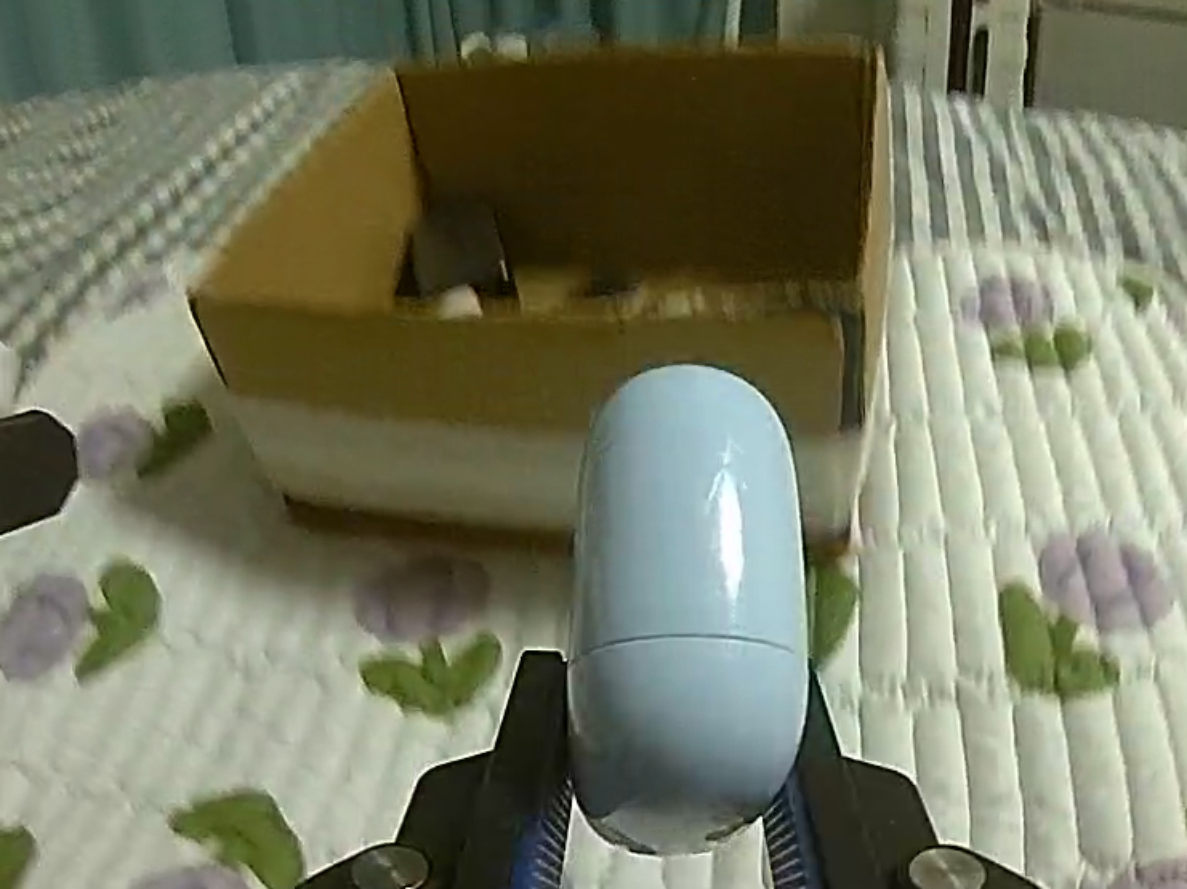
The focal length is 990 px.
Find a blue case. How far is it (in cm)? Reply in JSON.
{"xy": [688, 619], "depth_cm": 8.3}
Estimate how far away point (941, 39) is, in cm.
172.5
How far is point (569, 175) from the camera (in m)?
0.444
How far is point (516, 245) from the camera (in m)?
0.471
